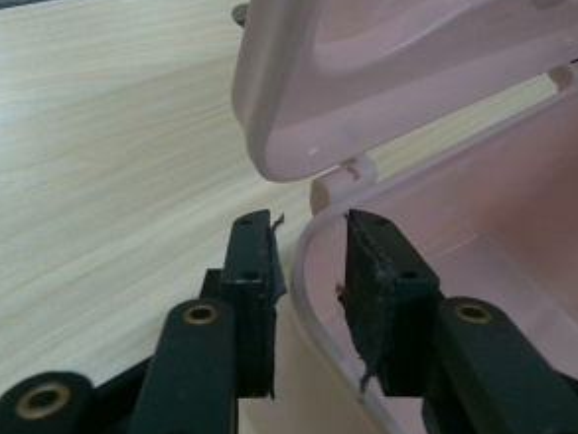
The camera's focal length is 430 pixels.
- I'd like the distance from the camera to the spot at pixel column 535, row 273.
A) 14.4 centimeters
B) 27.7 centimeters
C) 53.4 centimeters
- B) 27.7 centimeters
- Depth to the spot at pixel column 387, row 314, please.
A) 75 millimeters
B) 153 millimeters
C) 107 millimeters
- A) 75 millimeters
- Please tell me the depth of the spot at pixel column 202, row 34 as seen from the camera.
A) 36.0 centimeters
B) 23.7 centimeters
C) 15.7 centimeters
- A) 36.0 centimeters
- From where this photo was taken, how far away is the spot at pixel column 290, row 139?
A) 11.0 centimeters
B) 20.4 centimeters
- A) 11.0 centimeters
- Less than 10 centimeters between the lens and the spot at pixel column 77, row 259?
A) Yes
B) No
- B) No
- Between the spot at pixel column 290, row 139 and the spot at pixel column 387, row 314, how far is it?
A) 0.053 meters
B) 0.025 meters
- A) 0.053 meters
